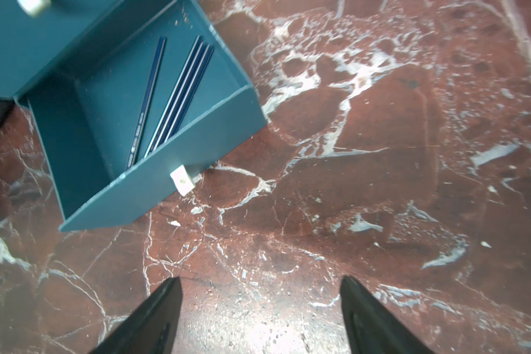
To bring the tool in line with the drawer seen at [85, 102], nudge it left.
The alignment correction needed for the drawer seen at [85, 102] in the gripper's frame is 9 inches left and 2 inches up.
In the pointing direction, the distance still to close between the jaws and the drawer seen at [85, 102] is 8 inches.
